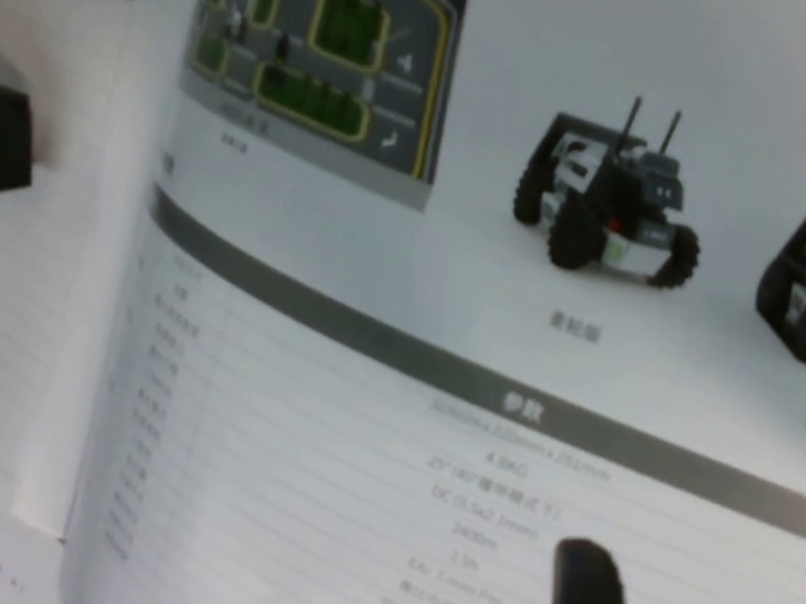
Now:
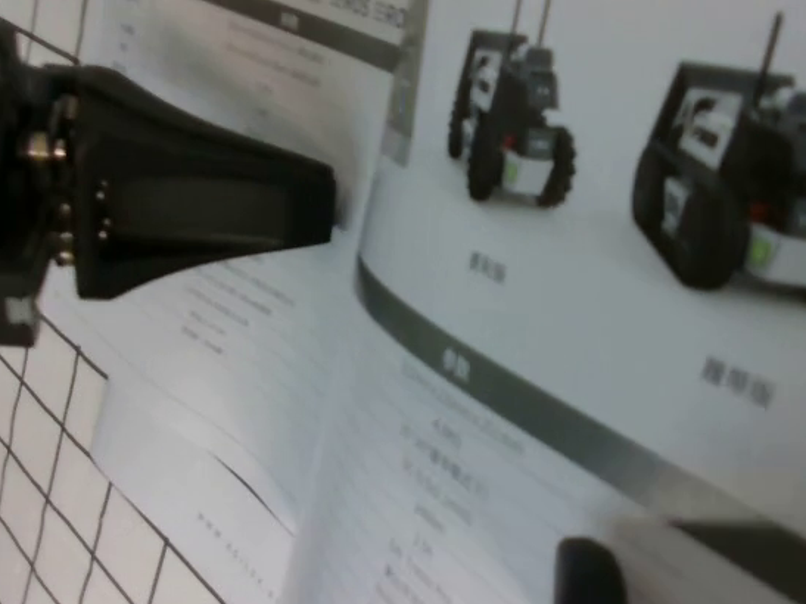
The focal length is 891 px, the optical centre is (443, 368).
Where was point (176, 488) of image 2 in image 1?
out of view
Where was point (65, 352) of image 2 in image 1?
out of view
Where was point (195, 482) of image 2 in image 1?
out of view
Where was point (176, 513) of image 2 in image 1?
out of view
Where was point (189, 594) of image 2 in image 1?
out of view
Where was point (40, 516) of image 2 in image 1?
out of view
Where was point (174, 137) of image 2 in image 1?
out of view
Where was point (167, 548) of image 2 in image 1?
out of view
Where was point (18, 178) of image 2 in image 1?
out of view
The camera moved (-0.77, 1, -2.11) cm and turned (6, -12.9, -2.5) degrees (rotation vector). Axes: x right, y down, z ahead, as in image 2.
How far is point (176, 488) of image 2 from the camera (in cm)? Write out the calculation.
In image 1: out of view, so can't triangulate
Depth ≈ 32.9 cm
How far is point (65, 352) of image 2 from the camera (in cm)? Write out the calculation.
In image 1: out of view, so can't triangulate
Depth ≈ 39.0 cm
